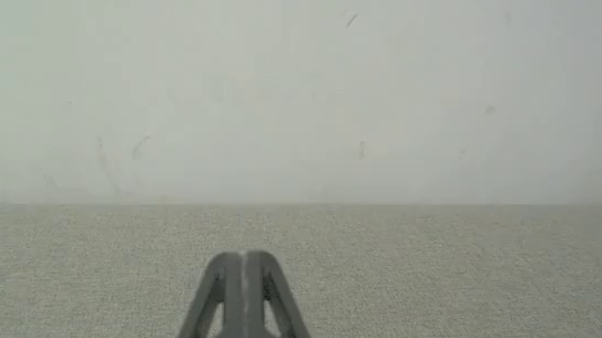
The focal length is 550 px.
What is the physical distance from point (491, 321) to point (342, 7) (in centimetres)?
31.1

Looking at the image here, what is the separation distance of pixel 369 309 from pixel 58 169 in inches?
15.22

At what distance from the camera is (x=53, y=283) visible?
0.311 metres

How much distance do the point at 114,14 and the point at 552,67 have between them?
414mm

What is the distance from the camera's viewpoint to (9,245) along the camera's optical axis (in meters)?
0.351

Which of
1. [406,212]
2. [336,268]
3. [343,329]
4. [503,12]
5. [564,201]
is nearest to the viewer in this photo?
[343,329]

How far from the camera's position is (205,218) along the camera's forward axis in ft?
1.273

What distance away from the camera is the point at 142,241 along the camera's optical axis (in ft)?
1.180

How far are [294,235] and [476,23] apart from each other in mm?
285

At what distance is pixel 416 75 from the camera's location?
53.7 cm

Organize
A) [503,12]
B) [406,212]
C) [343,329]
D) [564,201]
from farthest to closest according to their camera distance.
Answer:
[564,201] → [503,12] → [406,212] → [343,329]

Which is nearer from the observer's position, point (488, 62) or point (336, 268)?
point (336, 268)

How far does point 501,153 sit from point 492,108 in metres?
0.056

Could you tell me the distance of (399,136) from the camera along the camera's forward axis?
0.569 m

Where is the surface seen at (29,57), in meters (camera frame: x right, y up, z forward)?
(-0.248, 0.103, 0.485)

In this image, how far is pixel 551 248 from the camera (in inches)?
13.97

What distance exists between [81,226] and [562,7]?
45.9cm

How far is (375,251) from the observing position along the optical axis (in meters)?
0.350

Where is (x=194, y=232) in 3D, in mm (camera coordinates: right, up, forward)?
(-73, -43, 370)

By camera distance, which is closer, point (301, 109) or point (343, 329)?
point (343, 329)

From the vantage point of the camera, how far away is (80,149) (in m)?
0.537

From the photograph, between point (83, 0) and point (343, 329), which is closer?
point (343, 329)

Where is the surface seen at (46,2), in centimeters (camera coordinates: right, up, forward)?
(-22.2, 14.5, 46.4)
